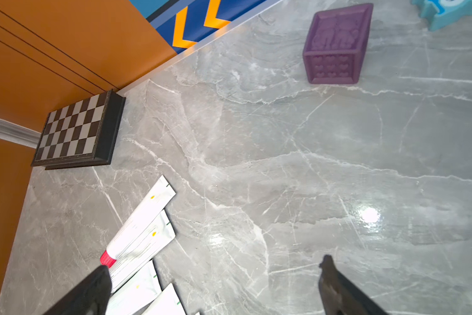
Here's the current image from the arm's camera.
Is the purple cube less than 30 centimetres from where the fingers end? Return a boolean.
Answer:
true
